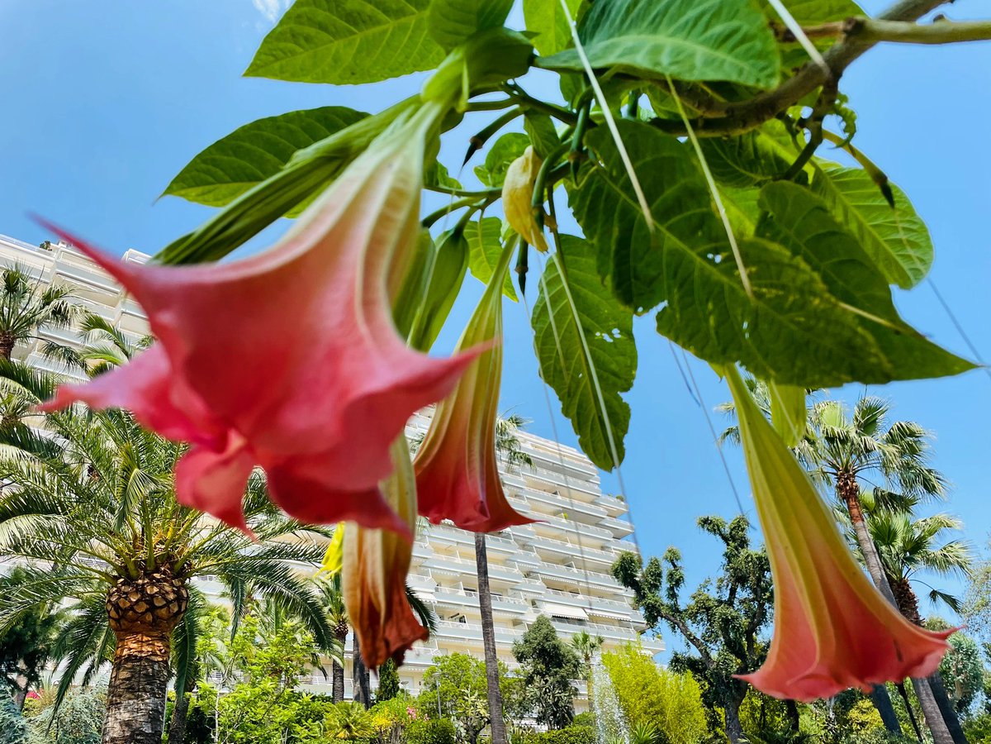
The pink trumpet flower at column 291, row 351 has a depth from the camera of 35 centimeters.
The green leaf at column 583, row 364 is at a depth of 76 centimeters.
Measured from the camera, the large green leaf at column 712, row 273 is 53 centimeters away.
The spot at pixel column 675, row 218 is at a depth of 54 centimeters.
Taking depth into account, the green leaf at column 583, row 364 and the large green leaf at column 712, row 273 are 24 centimeters apart.
